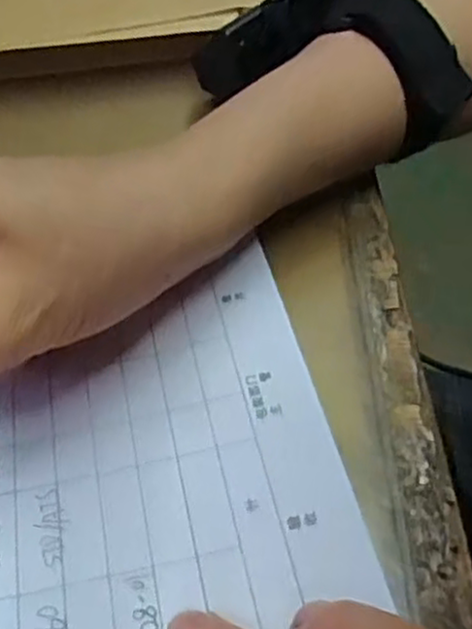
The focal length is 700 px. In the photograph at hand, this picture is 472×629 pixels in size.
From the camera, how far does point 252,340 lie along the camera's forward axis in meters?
0.225

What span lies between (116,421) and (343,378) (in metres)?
0.073

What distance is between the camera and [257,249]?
24.7cm

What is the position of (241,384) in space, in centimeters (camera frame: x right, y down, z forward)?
(0.1, 2.1, 21.5)

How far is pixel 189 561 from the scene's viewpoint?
0.184 meters

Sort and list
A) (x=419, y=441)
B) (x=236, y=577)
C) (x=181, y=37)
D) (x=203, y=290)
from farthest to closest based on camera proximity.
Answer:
(x=181, y=37)
(x=203, y=290)
(x=419, y=441)
(x=236, y=577)

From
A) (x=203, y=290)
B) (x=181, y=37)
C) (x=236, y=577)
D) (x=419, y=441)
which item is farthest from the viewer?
(x=181, y=37)

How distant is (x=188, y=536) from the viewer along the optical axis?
18.8 centimetres

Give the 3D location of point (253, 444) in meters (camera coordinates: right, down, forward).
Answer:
(0.005, 0.037, 0.203)

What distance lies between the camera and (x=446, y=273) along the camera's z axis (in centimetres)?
134.4

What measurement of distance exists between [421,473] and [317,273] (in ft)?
0.259

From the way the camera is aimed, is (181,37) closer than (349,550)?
No

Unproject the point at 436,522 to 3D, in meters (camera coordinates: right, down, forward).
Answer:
(0.055, 0.057, 0.199)

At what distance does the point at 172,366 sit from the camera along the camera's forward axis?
0.221m

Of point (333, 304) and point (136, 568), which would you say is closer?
point (136, 568)

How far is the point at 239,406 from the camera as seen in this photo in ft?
0.692

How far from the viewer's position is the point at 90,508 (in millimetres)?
194

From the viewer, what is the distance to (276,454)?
0.660ft

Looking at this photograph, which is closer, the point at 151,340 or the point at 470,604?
the point at 470,604

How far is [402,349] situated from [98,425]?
103 millimetres

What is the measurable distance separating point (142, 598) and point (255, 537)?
3.3 cm

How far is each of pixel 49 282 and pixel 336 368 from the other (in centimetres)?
9.8
